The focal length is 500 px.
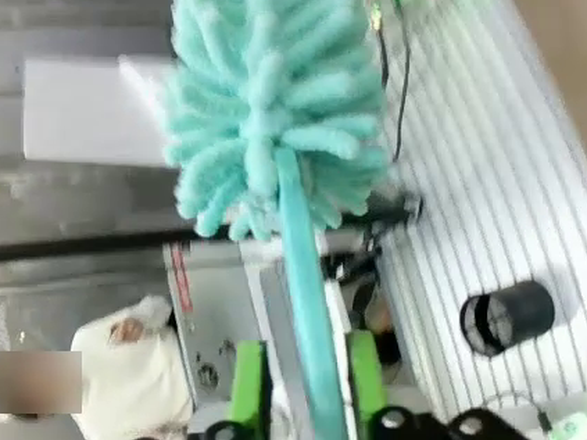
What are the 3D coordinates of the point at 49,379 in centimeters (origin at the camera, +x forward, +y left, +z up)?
(145.4, 80.2, -52.5)

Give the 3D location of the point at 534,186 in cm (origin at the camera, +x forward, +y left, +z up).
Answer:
(58.2, -30.5, 4.2)

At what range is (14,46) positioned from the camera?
2.60 meters

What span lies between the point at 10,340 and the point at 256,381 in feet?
7.71

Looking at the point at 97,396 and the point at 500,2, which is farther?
the point at 97,396

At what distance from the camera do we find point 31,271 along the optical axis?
7.142 feet

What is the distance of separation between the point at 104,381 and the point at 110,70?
1.00m

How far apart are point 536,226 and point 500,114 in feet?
0.51

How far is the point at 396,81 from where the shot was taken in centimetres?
78.9

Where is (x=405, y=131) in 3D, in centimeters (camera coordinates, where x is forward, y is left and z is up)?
(78.1, -18.0, 14.2)

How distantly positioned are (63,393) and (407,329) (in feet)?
3.96

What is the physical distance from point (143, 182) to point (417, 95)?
219.4 cm

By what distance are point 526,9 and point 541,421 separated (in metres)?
0.46

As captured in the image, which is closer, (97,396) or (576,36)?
(576,36)

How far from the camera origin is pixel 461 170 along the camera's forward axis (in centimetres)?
69.0

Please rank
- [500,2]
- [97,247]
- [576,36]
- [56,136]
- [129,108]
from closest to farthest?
[576,36] → [97,247] → [500,2] → [56,136] → [129,108]

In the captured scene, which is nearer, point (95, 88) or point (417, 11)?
point (417, 11)

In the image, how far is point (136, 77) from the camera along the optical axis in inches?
40.46

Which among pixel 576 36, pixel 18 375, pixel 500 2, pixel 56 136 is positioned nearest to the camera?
pixel 576 36

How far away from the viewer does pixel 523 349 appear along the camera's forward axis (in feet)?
1.98

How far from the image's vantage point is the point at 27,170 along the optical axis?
2395 mm

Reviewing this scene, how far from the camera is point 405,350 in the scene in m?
0.82

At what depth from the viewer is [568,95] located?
1.277 ft
